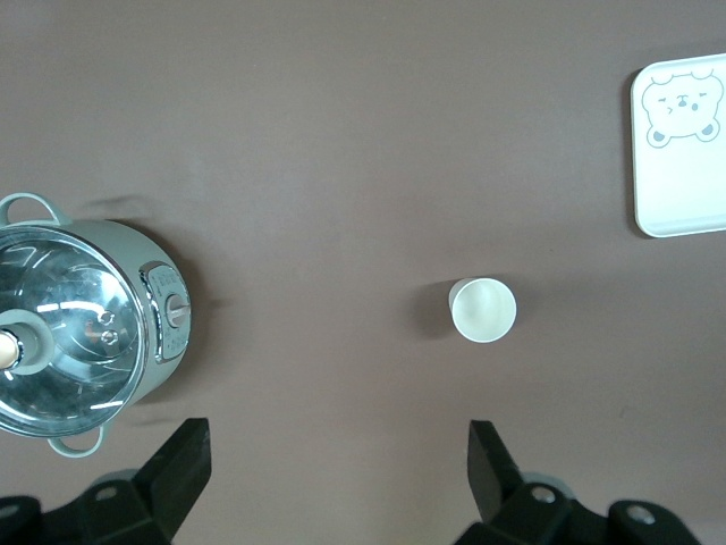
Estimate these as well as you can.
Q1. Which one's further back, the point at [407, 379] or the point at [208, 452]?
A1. point at [407, 379]

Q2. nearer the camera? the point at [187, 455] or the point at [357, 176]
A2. point at [187, 455]

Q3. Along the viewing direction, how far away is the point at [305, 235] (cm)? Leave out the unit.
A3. 59.4

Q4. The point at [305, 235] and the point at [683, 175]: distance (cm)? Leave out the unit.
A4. 50.6

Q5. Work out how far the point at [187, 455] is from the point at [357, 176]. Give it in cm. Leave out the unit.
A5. 49.0

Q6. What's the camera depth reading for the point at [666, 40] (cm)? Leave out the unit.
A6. 55.5

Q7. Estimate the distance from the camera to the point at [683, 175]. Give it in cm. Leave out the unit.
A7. 57.4

